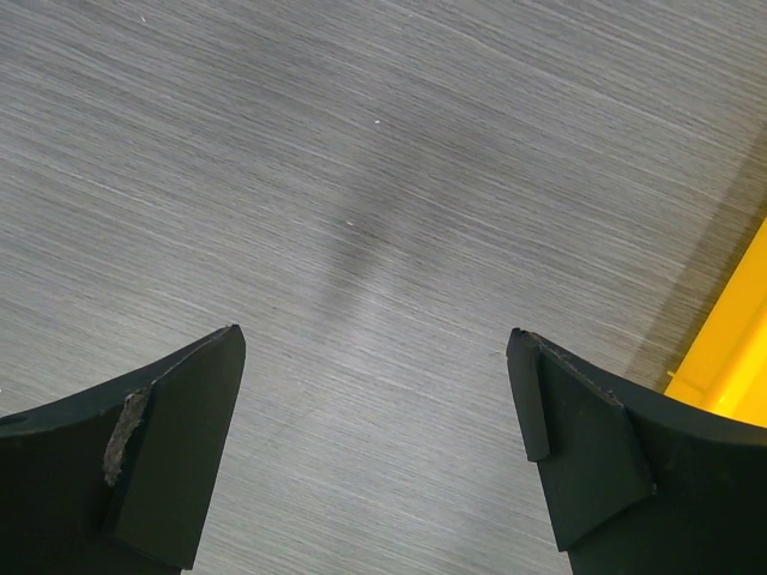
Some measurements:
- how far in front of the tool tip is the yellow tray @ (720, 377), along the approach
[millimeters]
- 43 mm.
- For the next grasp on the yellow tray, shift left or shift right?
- Right.
